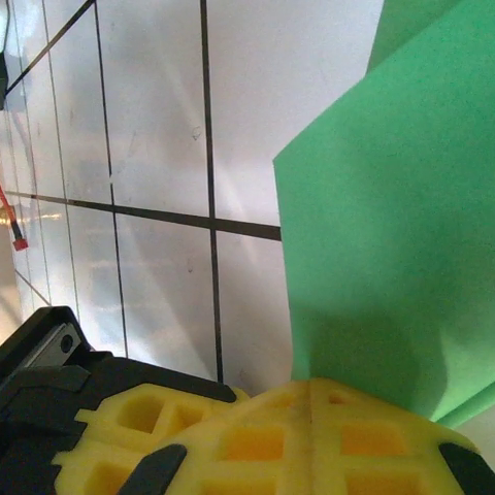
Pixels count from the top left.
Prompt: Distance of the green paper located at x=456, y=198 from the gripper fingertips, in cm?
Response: 5.7 centimetres in a straight line.

